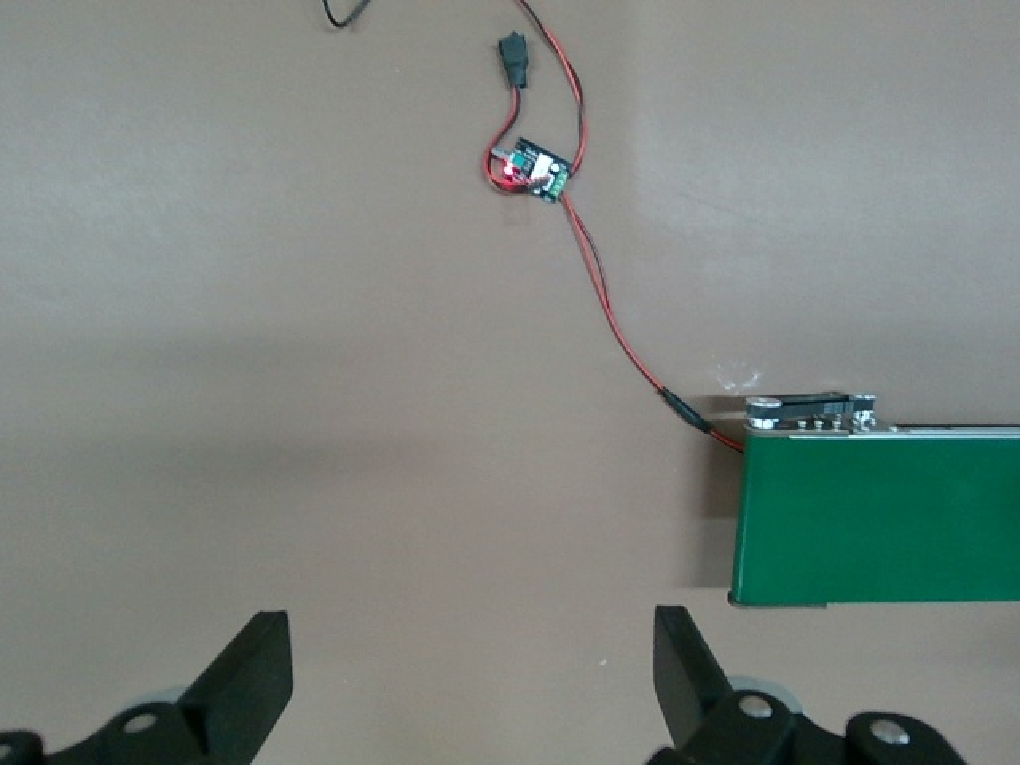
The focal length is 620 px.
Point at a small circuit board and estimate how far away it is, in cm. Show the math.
Pixel: (529, 163)
Endpoints: (509, 155), (565, 186)
Span in pixels = √((565 − 509)² + (186 − 155)²) = 64 px
Physical span ≈ 5.1 cm
Distance = focal length × physical span ÷ span in pixels = 620 × 5.1 ÷ 64 = 49.4 cm
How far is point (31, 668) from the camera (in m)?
0.58
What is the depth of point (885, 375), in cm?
56.0
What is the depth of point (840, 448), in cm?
49.7
